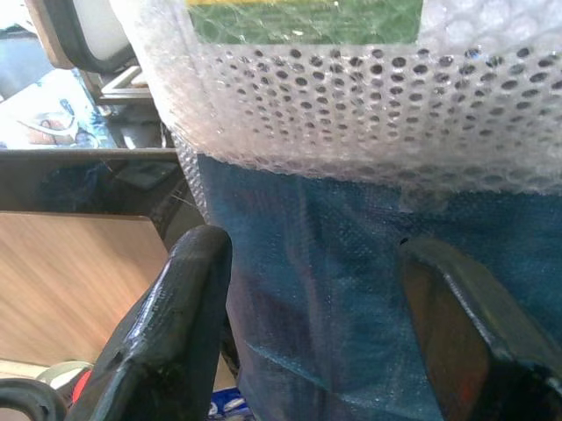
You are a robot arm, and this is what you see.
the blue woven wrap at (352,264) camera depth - 8.9 in
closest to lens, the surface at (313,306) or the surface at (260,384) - the surface at (313,306)
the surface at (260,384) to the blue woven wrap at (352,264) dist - 9.6 in
